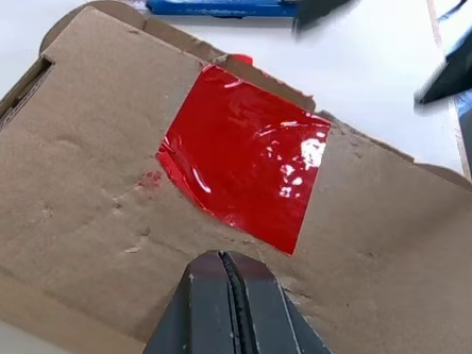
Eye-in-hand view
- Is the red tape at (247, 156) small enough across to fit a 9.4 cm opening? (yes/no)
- yes
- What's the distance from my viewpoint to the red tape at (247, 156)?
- 0.122 m
